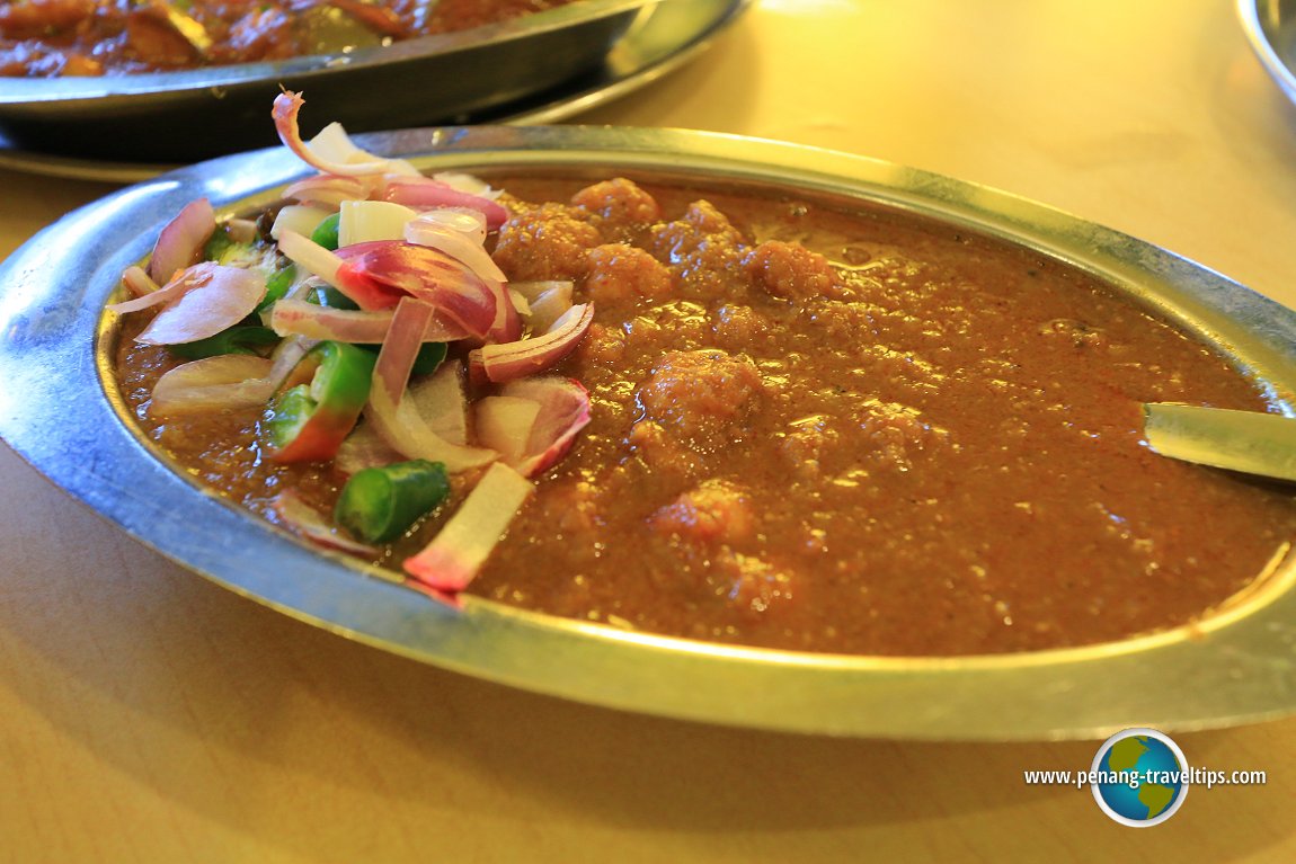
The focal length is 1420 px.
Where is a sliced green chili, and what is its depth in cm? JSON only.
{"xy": [318, 403], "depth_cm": 22.6}
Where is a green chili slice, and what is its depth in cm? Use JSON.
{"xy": [390, 499], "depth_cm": 21.2}
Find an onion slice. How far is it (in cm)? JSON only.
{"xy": [404, 411], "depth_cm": 23.0}
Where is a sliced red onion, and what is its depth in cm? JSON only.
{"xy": [351, 322], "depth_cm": 23.0}
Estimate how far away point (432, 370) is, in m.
0.24
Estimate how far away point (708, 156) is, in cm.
30.4
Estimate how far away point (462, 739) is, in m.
0.21
